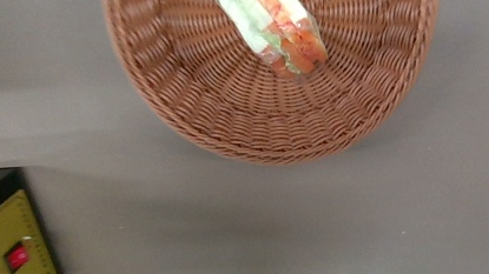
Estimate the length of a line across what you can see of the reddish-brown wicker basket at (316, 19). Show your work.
True size ≈ 29.0 cm
Opposite edges: (107, 19), (435, 19)
Apparent size = 435 - 107 = 328 px
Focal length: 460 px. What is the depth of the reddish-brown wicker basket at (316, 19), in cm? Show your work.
Distance from the camera = focal length × true size / apparent size = 460 × 29.0 / 328 = 40.7 cm
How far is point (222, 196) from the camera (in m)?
0.545
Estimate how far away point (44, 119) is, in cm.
50.6
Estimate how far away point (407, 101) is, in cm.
49.1
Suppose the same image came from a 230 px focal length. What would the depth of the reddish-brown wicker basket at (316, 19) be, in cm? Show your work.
Distance from the camera = focal length × true size / apparent size = 230 × 29.0 / 328 = 20.3 cm
